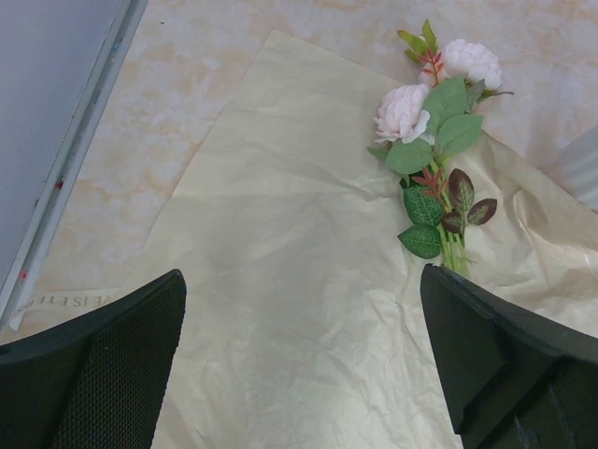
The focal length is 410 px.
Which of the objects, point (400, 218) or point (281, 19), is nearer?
point (400, 218)

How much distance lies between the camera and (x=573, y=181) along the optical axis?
0.996ft

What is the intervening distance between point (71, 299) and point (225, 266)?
0.138m

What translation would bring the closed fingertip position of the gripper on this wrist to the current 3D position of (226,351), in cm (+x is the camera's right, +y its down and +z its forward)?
(-6.5, 8.8, 19.4)

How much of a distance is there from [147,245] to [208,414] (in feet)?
0.510

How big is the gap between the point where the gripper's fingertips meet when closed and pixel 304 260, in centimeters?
21.5

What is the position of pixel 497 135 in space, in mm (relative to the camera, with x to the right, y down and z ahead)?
(198, -89, 396)

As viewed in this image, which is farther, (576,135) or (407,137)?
(576,135)

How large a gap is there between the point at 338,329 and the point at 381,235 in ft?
0.306

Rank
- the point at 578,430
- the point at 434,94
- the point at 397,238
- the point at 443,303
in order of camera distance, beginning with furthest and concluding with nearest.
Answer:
the point at 397,238 → the point at 434,94 → the point at 443,303 → the point at 578,430

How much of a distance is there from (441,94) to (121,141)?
0.298 meters

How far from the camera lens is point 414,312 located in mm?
352

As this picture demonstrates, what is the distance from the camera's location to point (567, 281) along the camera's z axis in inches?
14.00

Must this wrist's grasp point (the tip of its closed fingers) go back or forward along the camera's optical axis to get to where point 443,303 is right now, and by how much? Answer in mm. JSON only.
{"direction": "back", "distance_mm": 24}

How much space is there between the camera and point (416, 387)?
338 mm

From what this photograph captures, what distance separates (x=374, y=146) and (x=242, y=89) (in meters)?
0.144

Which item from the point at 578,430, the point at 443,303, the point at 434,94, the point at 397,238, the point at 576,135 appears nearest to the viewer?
the point at 578,430

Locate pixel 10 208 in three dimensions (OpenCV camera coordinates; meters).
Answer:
(-0.280, -0.016, 0.395)

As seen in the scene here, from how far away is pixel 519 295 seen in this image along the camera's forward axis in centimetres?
35.4

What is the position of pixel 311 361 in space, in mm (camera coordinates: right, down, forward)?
(11, 116, 342)

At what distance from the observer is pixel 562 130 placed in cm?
39.8

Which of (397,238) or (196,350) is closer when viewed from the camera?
(196,350)

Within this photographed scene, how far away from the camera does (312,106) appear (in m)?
0.402

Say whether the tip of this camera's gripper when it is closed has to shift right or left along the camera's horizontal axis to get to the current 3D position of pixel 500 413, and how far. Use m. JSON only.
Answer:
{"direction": "right", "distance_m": 0.042}

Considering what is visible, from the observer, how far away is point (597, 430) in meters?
0.061

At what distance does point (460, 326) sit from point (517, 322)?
0.073 ft

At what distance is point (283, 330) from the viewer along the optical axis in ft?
1.143
